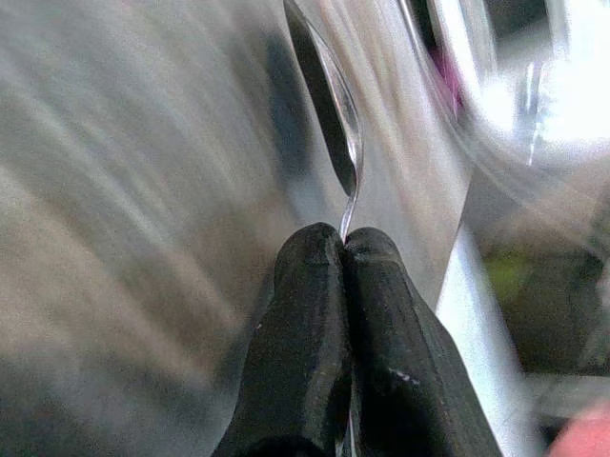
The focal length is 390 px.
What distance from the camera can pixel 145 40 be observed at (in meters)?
0.08

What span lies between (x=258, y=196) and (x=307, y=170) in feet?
0.09

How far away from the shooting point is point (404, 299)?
6.5cm

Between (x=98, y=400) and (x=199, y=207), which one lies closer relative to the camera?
(x=98, y=400)

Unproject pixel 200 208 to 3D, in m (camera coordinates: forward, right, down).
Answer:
(0.087, -0.023, -0.003)

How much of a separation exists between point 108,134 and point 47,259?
26mm

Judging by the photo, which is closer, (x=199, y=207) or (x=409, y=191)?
(x=199, y=207)

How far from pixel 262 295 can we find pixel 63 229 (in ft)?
0.16

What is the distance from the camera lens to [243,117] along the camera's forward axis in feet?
0.35

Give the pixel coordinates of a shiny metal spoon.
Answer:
(335, 124)

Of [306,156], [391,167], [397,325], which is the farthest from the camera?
[391,167]

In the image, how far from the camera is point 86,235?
6.7 cm

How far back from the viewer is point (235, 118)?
104 mm

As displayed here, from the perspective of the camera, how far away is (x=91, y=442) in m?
0.06

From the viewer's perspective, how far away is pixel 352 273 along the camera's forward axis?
0.07 m

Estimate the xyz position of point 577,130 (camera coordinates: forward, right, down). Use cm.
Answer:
(30.1, 21.8, -7.2)

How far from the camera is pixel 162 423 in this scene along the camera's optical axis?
0.234 feet

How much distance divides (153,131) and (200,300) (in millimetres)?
37
